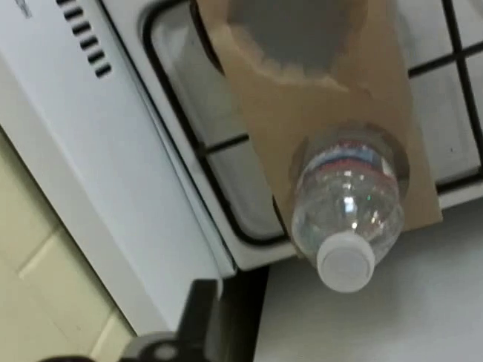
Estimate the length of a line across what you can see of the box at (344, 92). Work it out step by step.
Actual size ≈ 10.8 cm
Edges: (242, 115), (407, 78)
Size in the image = √((407 - 242)² + (115 - 78)²) = 169 px
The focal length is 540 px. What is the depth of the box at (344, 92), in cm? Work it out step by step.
Distance = focal length · actual size / size in the image = 540 · 10.8 / 169 = 34.5 cm
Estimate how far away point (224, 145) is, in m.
0.47
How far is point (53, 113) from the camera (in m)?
0.38
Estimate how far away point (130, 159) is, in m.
0.44
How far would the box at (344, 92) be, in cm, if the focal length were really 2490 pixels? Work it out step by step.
Distance = focal length · actual size / size in the image = 2490 · 10.8 / 169 = 159.1 cm
